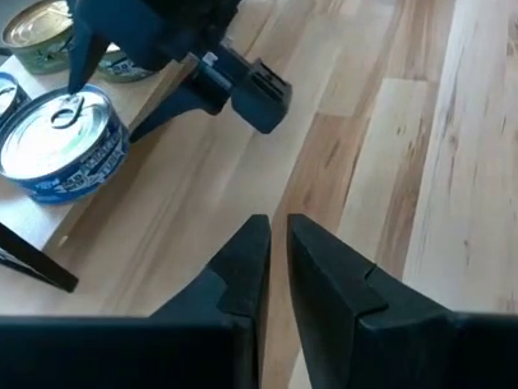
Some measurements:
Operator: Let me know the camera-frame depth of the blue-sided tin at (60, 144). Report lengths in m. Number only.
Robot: 0.269
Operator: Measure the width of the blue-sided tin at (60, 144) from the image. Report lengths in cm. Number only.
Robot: 7.7
